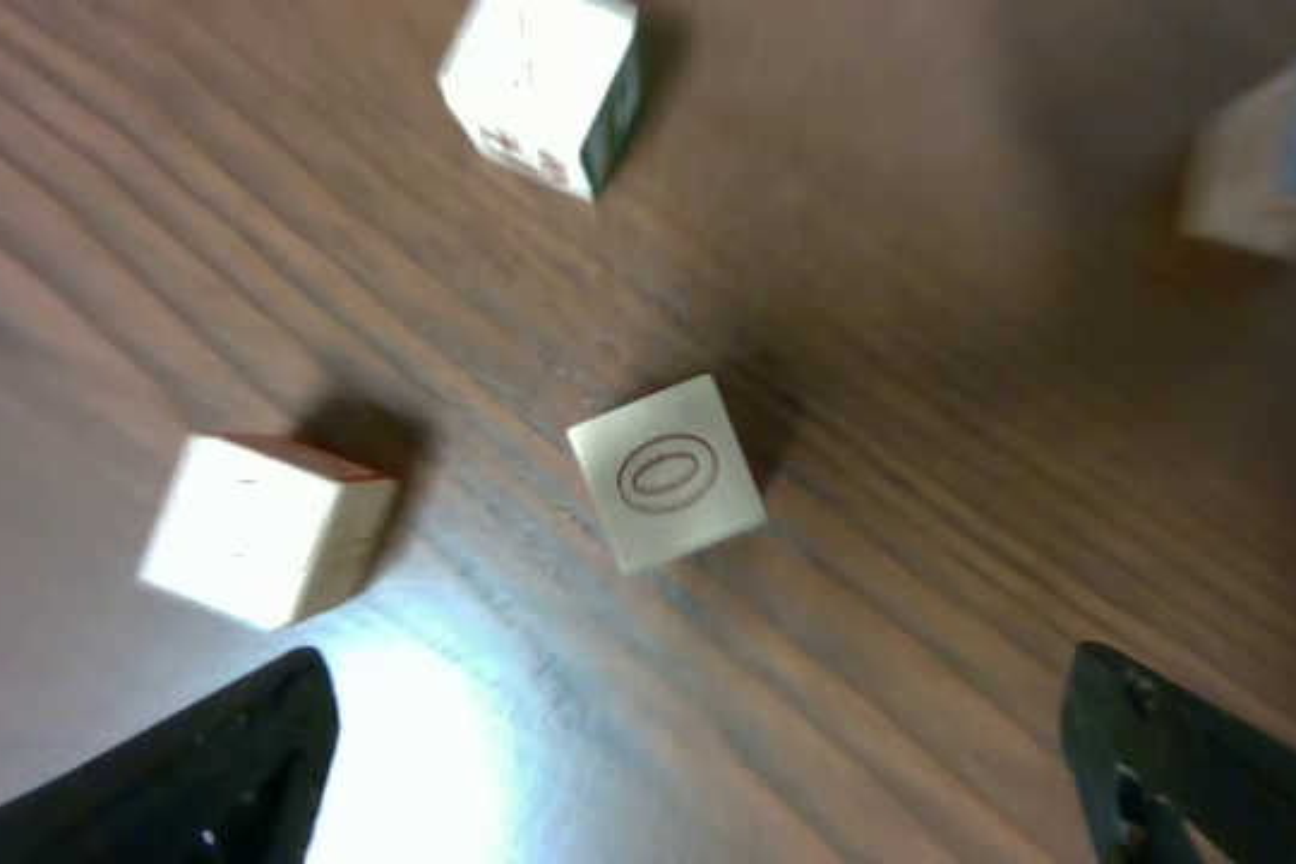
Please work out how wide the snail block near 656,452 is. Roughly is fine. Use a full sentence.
The real-world width of the snail block near 656,452 is close to 29 mm.
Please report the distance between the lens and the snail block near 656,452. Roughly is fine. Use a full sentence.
In this image, the depth of the snail block near 656,452 is roughly 147 mm.
